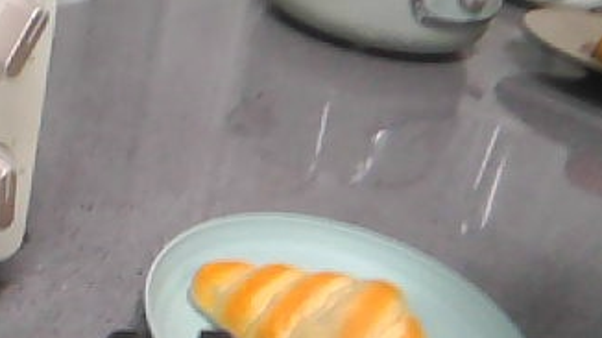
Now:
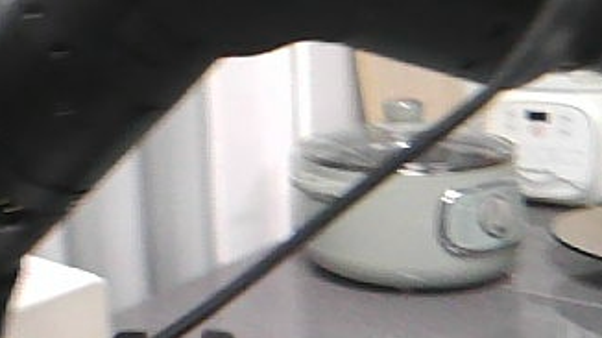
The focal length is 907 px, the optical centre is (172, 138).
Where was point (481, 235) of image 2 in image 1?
[455, 5]
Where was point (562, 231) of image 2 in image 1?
[532, 24]
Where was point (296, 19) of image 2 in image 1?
moved
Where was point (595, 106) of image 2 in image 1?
out of view
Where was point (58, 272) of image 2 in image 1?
out of view
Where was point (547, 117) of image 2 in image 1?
out of view
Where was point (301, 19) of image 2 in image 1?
moved
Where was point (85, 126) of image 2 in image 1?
moved
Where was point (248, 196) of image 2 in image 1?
out of view
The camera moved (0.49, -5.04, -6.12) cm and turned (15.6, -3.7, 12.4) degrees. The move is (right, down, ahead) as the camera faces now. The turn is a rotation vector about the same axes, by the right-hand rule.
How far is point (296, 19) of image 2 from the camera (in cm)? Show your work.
Same point in image 1: it moved, so can't triangulate
Depth ≈ 23.4 cm
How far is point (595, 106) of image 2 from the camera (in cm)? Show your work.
Same point in image 1: out of view, so can't triangulate
Depth ≈ 122.3 cm
